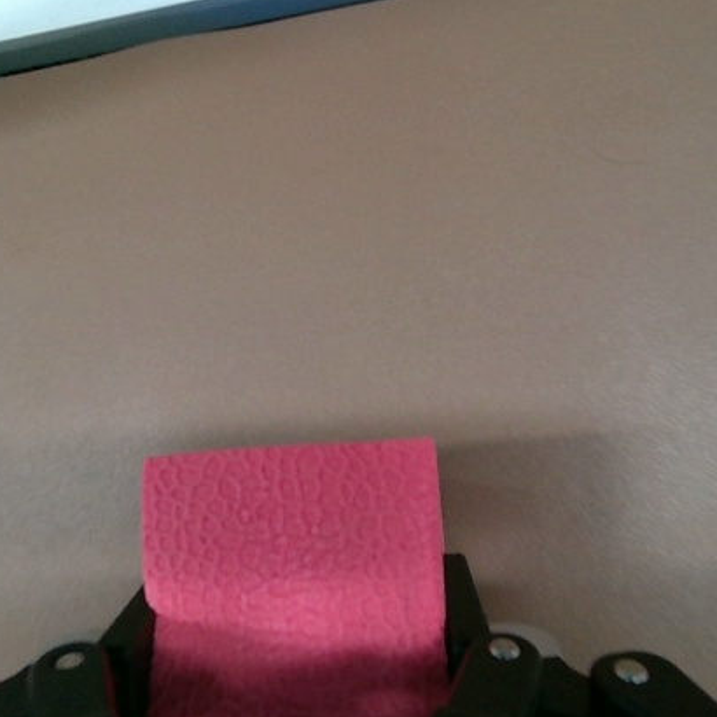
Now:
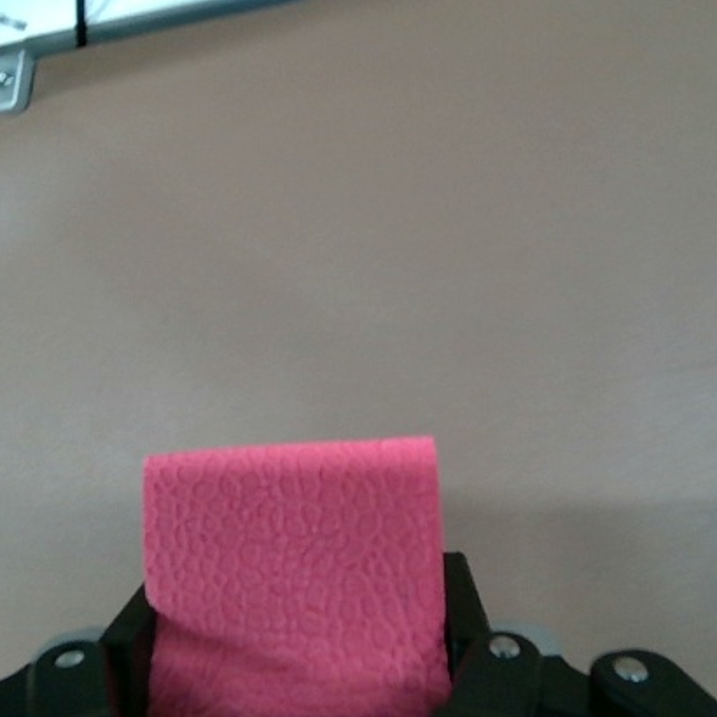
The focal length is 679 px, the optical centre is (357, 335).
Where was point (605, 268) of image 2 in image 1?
[609, 528]
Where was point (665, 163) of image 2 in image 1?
[696, 345]
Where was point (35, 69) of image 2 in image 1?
out of view
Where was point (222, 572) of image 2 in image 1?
moved
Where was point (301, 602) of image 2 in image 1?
moved
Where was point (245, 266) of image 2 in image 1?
[35, 497]
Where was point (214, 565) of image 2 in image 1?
moved
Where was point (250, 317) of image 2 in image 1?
[45, 585]
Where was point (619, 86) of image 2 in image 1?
[613, 209]
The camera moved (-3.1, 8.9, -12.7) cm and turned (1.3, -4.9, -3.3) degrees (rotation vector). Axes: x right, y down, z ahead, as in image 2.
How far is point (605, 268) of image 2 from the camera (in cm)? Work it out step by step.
Match in image 1: (609, 528)
Lens distortion: small
Without the rotation = (609, 528) rotated by (-1.3, 4.9, 3.3) degrees = (667, 569)
Shift in y = 569 − 268 = 301 px
Pixels from centre = 569 − 335 = 234 px
Depth = (focal length × move down − pixels from centre × move ahead) / shift = (679 × 8.9 − 234 × (-12.7)) / 301 = (6043.1 − (-2971.8)) / 301 = 9014.9 / 301 = 29.9 cm
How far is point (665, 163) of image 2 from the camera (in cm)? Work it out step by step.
Match in image 1: (696, 345)
Lens distortion: small
Without the rotation = (696, 345) rotated by (-1.3, 4.9, 3.3) degrees = (771, 383)
Shift in y = 383 − 163 = 220 px
Pixels from centre = 383 − 335 = 48 px
Depth = (focal length × move down − pixels from centre × move ahead) / shift = (679 × 8.9 − 48 × (-12.7)) / 220 = (6043.1 − (-609.6)) / 220 = 6652.7 / 220 = 30.2 cm
